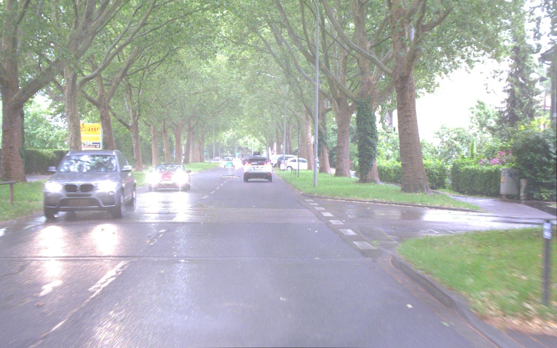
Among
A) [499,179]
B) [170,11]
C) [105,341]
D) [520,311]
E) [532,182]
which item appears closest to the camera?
[105,341]

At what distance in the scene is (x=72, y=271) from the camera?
12652 millimetres

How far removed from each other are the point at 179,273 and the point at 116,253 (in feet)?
8.60

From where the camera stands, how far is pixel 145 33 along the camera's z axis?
58911 millimetres

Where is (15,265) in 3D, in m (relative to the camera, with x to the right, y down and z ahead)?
(-3.44, 1.24, 13.06)

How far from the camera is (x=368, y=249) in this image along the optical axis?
52.4 feet

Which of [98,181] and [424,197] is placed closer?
[98,181]

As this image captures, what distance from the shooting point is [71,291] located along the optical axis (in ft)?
35.7

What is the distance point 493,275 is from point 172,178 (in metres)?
34.0

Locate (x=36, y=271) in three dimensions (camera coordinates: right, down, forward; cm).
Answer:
(-308, 129, 1273)

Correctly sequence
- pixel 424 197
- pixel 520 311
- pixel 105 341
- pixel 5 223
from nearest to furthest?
pixel 105 341 < pixel 520 311 < pixel 5 223 < pixel 424 197

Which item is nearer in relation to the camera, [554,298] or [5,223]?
[554,298]

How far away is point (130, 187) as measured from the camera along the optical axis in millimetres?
24366

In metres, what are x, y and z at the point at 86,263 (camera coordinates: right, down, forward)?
(-2.63, 1.27, 13.74)

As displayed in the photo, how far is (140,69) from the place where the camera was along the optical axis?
2823 inches

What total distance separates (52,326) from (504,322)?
4009 mm

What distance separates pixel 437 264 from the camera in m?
12.1

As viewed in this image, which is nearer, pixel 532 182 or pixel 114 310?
pixel 114 310

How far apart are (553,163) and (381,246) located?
73.4ft

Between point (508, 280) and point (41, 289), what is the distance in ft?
16.5

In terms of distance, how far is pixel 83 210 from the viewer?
2392 cm

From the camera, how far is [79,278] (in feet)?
38.9

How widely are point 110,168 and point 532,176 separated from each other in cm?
1967
